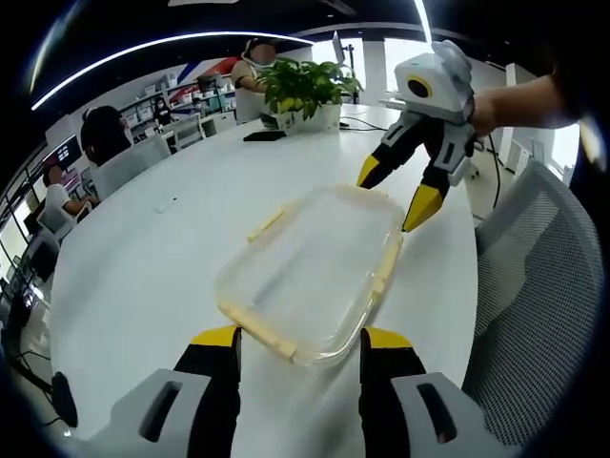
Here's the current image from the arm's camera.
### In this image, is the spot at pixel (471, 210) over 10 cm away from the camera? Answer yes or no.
yes

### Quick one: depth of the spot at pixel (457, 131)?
~13.2 cm

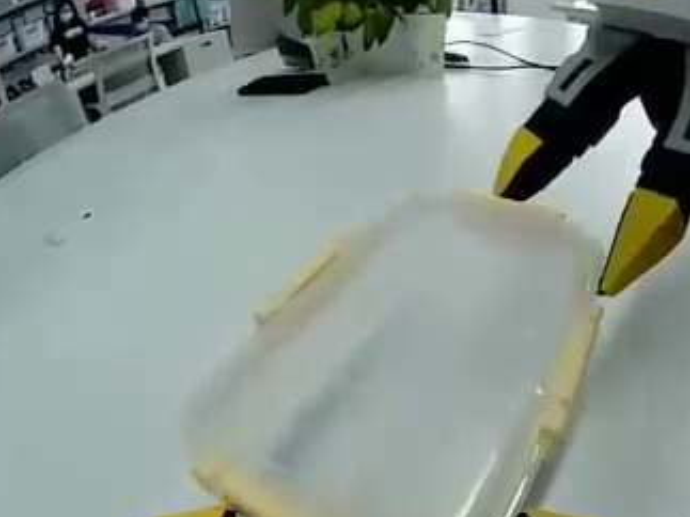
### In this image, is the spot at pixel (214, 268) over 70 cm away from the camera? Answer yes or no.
no

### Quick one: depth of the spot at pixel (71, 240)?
~42.4 cm

